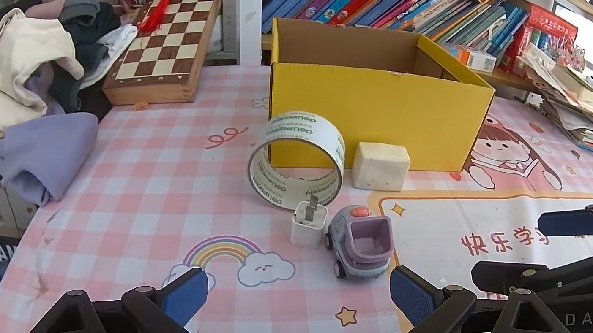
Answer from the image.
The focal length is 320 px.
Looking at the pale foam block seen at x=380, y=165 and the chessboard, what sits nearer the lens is the pale foam block.
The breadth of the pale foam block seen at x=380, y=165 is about 6cm.
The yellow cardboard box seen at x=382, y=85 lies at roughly 28cm from the camera.
